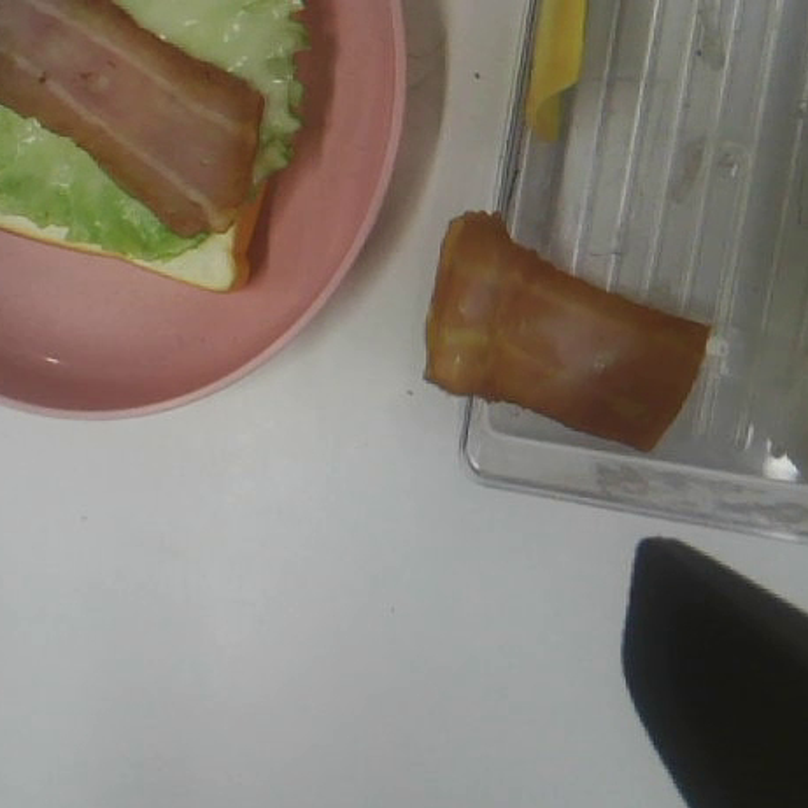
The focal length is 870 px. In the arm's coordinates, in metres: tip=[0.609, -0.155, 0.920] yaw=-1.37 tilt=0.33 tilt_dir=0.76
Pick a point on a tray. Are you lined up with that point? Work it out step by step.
Tray: at (687, 191)
Going straight down, the gripper lands at: (364, 437)
Gap right in the image ≈ 0.096 m
Gap up in the image ≈ 0.079 m
Image right, in the arm's axes = (cos(yaw), sin(yaw)) = (cos(-1.37), sin(-1.37)) = (0.199, -0.980)
Image up, in the arm's axes = (-sin(yaw), cos(yaw)) = (0.980, 0.199)
Move = gap right × image right + gap up × image up = 0.096 × (0.199, -0.980) + 0.079 × (0.980, 0.199) = (0.097, -0.078) m
Target = tip + move = (0.609, -0.155) + (0.097, -0.078) = (0.706, -0.233) m
Distance to move = √(0.097² + (-0.078)²) = 0.124 m
Lined up (within 0.02 m)? 0.124 ≥ 0.02, so no
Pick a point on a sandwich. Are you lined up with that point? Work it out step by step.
Sandwich: at (121, 130)
Going straight down, the gripper lands at: (364, 437)
Gap right in the image ≈ -0.074 m
Gap up in the image ≈ 0.097 m
Image right, in the arm's axes = (cos(yaw), sin(yaw)) = (cos(-1.37), sin(-1.37)) = (0.199, -0.980)
Image up, in the arm's axes = (-sin(yaw), cos(yaw)) = (0.980, 0.199)
Move = gap right × image right + gap up × image up = -0.074 × (0.199, -0.980) + 0.097 × (0.980, 0.199) = (0.080, 0.092) m
Target = tip + move = (0.609, -0.155) + (0.080, 0.092) = (0.689, -0.063) m
Distance to move = √(0.080² + 0.092²) = 0.122 m
Lined up (within 0.02 m)? 0.122 ≥ 0.02, so no
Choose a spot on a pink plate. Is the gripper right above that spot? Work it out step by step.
Pink plate: at (51, 328)
Going straight down, the gripper lands at: (364, 437)
Gap right in the image ≈ -0.108 m
Gap up in the image ≈ 0.035 m
Image right, in the arm's axes = (cos(yaw), sin(yaw)) = (cos(-1.37), sin(-1.37)) = (0.199, -0.980)
Image up, in the arm's axes = (-sin(yaw), cos(yaw)) = (0.980, 0.199)
Move = gap right × image right + gap up × image up = -0.108 × (0.199, -0.980) + 0.035 × (0.980, 0.199) = (0.013, 0.113) m
Target = tip + move = (0.609, -0.155) + (0.013, 0.113) = (0.622, -0.042) m
Distance to move = √(0.013² + 0.113²) = 0.114 m
Lined up (within 0.02 m)? 0.114 ≥ 0.02, so no
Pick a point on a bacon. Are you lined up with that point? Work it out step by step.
Bacon: at (169, 123)
Going straight down, the gripper lands at: (364, 437)
Gap right in the image ≈ -0.060 m
Gap up in the image ≈ 0.098 m
Image right, in the arm's axes = (cos(yaw), sin(yaw)) = (cos(-1.37), sin(-1.37)) = (0.199, -0.980)
Image up, in the arm's axes = (-sin(yaw), cos(yaw)) = (0.980, 0.199)
Move = gap right × image right + gap up × image up = -0.060 × (0.199, -0.980) + 0.098 × (0.980, 0.199) = (0.084, 0.078) m
Target = tip + move = (0.609, -0.155) + (0.084, 0.078) = (0.693, -0.077) m
Distance to move = √(0.084² + 0.078²) = 0.115 m
Lined up (within 0.02 m)? 0.115 ≥ 0.02, so no
